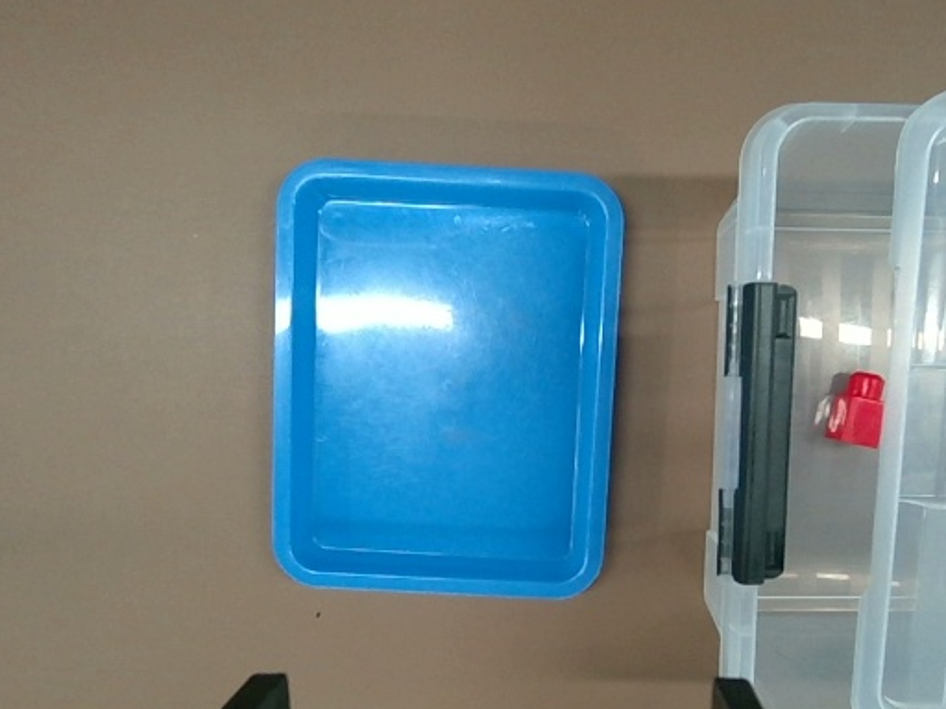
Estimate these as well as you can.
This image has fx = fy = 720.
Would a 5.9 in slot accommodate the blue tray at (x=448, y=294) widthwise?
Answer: no
